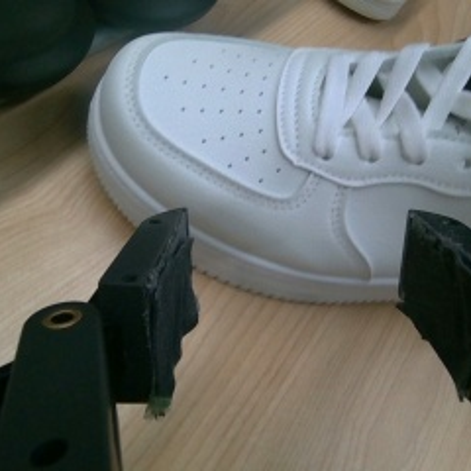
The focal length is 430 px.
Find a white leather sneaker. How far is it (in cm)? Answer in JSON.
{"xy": [242, 130], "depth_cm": 16.4}
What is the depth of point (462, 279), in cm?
7.6
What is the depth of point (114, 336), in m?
0.075
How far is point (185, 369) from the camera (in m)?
0.174
